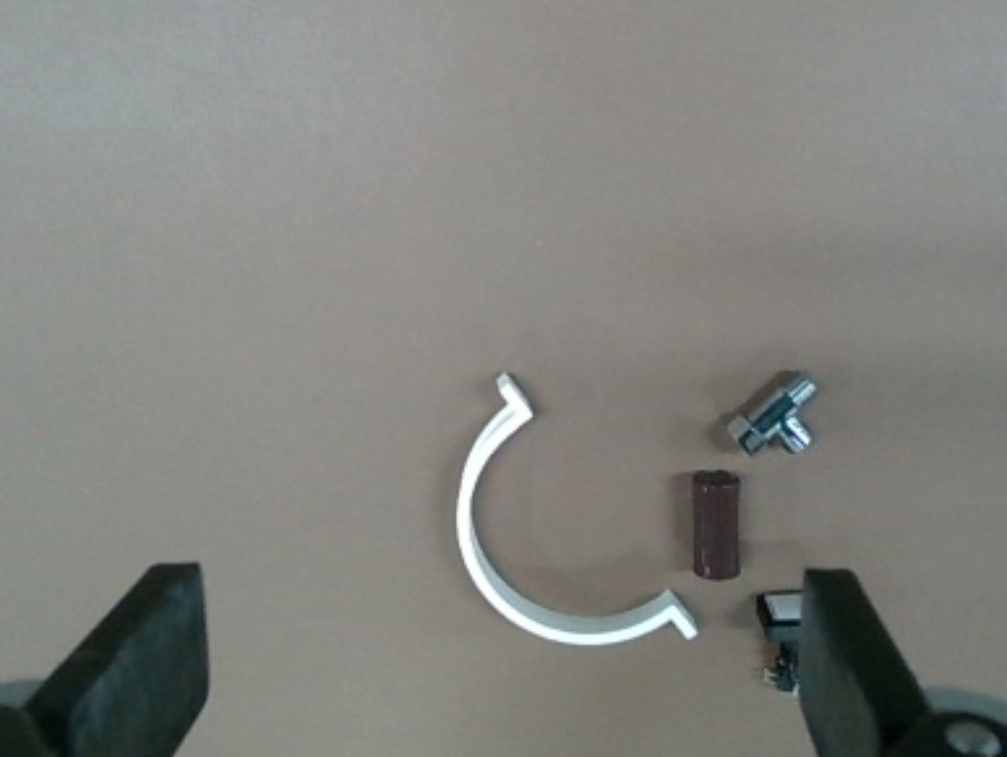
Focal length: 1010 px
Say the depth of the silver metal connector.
617 mm
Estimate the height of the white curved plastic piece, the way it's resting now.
18 mm
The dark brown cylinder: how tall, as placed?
21 mm
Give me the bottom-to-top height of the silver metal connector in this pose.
17 mm
